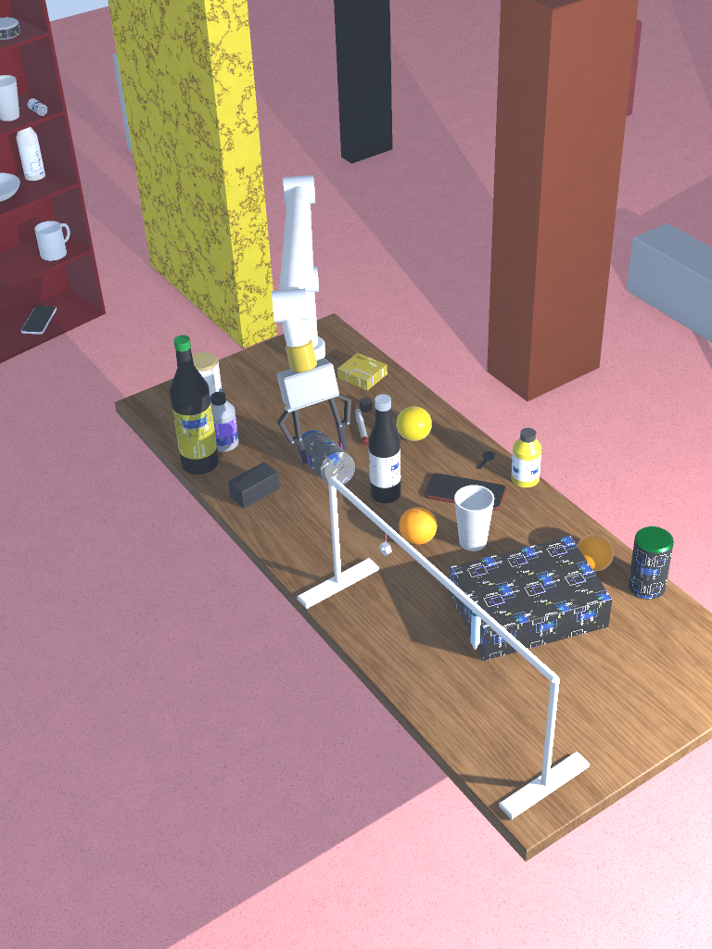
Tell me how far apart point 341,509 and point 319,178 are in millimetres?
2774

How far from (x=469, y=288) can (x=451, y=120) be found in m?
1.296

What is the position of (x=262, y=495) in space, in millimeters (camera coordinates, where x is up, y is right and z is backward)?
(-41, -182, -2514)

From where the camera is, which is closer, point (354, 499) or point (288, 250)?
point (354, 499)

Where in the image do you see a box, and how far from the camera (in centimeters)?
(533, 595), 219.5 centimeters

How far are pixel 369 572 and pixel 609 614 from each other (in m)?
0.436

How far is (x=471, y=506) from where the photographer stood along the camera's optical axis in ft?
7.819

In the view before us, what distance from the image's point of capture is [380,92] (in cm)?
495.0

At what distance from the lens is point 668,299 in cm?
413.2

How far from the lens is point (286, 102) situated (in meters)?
5.512

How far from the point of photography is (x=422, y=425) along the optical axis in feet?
8.511

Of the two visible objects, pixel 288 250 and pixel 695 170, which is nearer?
pixel 288 250

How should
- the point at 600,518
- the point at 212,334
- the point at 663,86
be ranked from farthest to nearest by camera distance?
the point at 663,86, the point at 212,334, the point at 600,518

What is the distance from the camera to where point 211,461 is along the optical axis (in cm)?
257.4

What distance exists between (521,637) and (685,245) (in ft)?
7.602

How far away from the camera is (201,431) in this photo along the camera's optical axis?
98.97 inches

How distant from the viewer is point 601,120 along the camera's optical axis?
338.2 cm

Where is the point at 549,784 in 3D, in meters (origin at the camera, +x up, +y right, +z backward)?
(-0.475, 0.296, -1.971)

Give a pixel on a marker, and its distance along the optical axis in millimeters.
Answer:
(361, 425), 2659 millimeters
